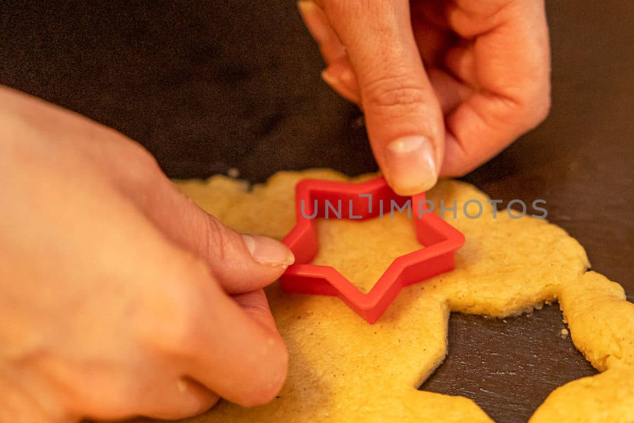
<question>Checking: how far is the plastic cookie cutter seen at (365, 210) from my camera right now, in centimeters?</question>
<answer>31.4</answer>
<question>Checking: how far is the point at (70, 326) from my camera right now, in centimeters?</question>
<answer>22.4</answer>
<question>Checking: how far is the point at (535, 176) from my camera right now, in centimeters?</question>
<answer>32.7</answer>
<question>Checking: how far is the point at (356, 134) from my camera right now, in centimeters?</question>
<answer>34.5</answer>
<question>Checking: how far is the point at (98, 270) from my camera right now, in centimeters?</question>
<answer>22.3</answer>
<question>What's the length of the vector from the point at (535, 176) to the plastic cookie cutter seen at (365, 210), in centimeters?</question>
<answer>5.7</answer>
